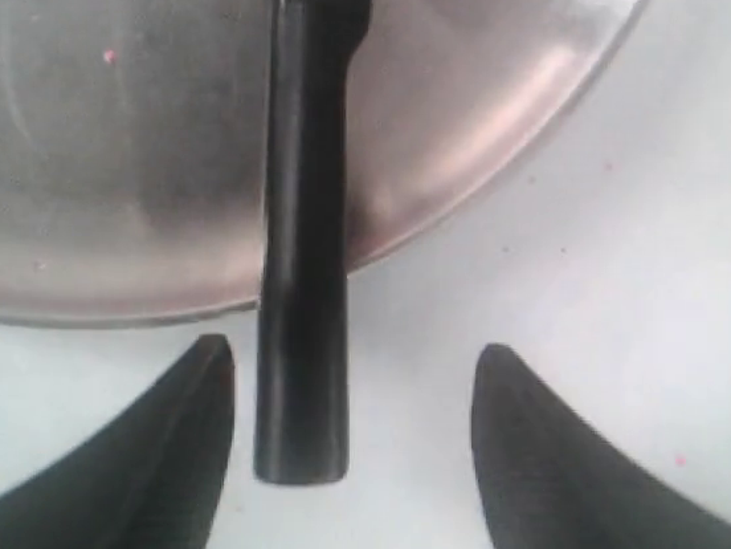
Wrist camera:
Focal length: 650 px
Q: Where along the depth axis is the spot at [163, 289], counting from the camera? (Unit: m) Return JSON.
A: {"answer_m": 0.153}
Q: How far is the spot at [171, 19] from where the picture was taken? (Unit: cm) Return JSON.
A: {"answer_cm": 13.9}
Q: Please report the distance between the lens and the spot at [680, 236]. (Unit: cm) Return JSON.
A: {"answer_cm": 19.5}
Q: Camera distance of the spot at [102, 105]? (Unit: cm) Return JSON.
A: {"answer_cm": 14.2}
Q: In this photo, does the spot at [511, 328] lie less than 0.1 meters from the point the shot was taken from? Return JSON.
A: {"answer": false}
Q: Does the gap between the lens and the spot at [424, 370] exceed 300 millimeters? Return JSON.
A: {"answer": false}
